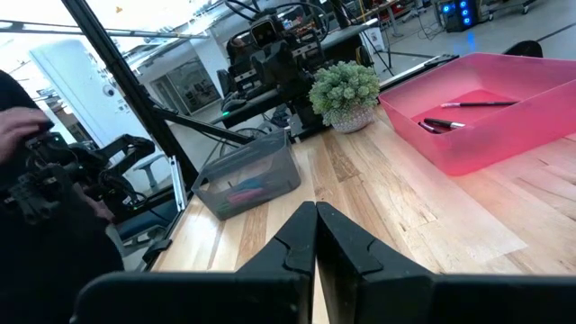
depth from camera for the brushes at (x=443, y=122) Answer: Approx. 47.8 centimetres
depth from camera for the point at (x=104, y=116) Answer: Approx. 392.5 centimetres
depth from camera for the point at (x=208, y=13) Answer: Approx. 457.4 centimetres
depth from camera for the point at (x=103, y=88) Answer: Approx. 397.6 centimetres
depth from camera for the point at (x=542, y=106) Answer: Approx. 31.9 centimetres
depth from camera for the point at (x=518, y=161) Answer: Approx. 34.2 centimetres
